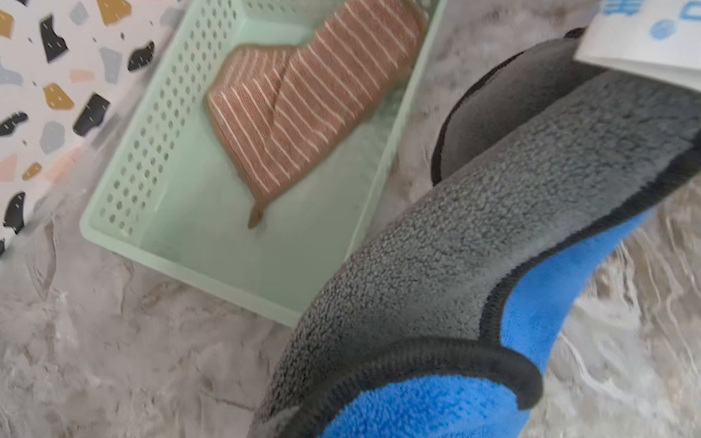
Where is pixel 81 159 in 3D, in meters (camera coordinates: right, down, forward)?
(-0.333, -0.070, 0.468)

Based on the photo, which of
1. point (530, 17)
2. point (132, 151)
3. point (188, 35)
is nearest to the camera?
point (132, 151)

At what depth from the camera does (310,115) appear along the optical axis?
1.452ft

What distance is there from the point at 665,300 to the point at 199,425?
1.318ft

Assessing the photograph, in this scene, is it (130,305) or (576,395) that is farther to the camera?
(130,305)

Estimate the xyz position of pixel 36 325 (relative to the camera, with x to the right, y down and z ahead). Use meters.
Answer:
(-0.343, 0.109, 0.396)

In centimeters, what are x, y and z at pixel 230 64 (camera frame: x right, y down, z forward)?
(-14.3, -16.7, 47.8)

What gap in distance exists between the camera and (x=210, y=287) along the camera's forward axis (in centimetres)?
32.2

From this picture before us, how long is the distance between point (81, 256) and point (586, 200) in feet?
1.552

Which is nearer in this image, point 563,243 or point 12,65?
point 563,243

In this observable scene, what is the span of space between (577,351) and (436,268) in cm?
30.6

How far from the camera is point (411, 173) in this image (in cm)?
43.1

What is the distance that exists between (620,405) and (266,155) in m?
0.361

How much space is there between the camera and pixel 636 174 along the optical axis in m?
0.117

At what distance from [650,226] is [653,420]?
147 millimetres

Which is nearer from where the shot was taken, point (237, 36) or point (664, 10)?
point (664, 10)

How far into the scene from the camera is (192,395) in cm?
36.6

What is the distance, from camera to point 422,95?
460 millimetres

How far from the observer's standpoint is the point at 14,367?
382mm

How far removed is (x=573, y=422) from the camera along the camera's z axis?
351 millimetres

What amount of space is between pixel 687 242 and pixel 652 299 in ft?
0.180

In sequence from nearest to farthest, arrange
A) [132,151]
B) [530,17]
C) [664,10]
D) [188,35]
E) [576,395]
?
[664,10] → [576,395] → [132,151] → [188,35] → [530,17]

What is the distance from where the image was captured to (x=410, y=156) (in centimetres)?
43.7
